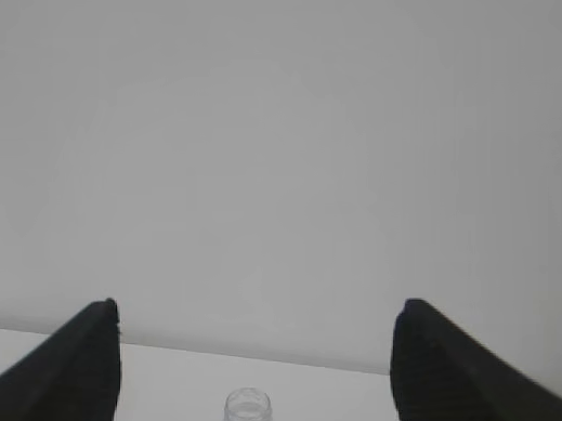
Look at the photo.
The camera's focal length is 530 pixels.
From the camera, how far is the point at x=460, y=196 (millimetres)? ~540 millimetres
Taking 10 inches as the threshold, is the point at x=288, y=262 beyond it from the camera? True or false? True
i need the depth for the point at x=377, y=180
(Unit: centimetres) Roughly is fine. ~54 centimetres
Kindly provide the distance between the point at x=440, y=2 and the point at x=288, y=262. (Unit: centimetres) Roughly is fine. ~30 centimetres
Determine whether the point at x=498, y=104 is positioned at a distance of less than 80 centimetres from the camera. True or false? True
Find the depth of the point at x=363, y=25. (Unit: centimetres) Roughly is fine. ~48 centimetres
